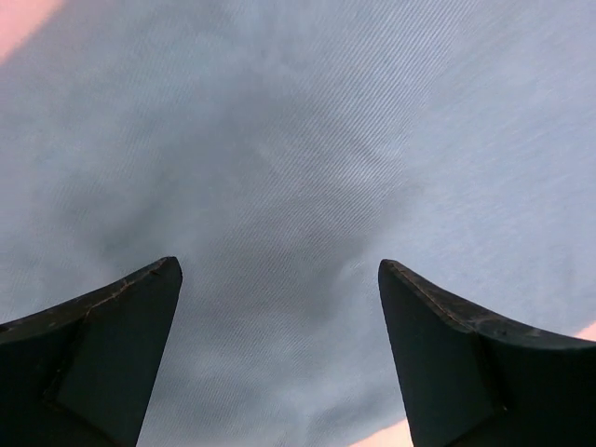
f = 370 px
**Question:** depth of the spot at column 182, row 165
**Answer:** 155 mm.

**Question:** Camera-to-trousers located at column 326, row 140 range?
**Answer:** 157 mm.

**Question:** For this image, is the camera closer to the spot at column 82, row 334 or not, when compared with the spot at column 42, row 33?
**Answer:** Yes.

